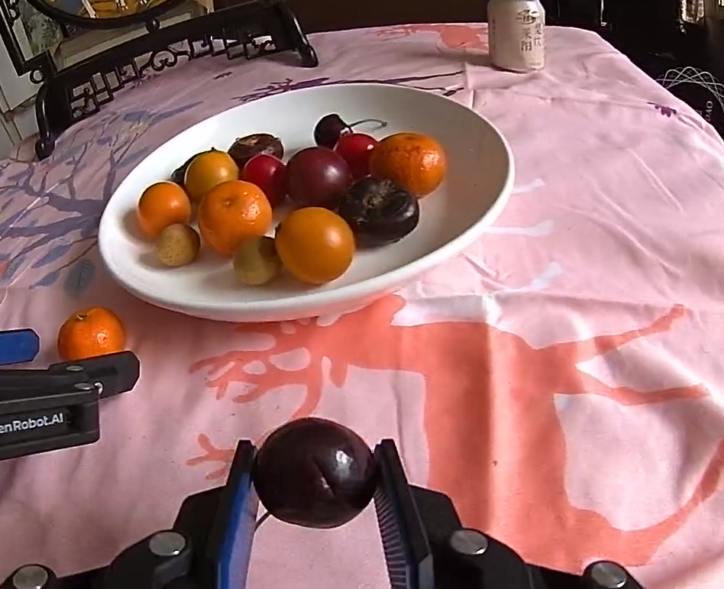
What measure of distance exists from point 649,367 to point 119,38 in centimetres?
157.0

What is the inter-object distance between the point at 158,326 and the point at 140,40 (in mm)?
491

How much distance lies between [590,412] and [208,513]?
0.149 m

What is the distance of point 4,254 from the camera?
0.327m

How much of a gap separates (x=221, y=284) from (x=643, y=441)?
0.704 feet

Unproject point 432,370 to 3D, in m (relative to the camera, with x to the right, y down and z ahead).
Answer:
(0.030, 0.032, 0.195)

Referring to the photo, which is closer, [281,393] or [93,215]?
[281,393]

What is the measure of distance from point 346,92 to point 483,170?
155mm

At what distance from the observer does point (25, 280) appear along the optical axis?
0.286 m

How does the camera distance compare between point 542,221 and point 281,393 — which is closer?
point 281,393

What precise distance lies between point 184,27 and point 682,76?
3.778ft

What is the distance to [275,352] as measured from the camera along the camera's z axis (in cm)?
21.3

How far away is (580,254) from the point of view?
9.21 inches

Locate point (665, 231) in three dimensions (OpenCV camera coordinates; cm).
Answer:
(18.2, -4.1, 23.7)

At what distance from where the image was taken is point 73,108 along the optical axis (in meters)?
0.540

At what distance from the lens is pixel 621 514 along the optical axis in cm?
13.7

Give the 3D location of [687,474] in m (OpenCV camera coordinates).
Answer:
(0.128, 0.065, 0.140)

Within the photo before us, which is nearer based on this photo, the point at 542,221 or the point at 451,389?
the point at 451,389

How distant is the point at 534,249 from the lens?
242mm

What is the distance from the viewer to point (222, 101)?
18.46 inches

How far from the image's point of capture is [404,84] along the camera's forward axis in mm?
438

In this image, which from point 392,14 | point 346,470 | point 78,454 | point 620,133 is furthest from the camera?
point 392,14

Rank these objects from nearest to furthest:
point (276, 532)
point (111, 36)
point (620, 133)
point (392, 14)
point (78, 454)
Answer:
point (276, 532) → point (78, 454) → point (620, 133) → point (392, 14) → point (111, 36)
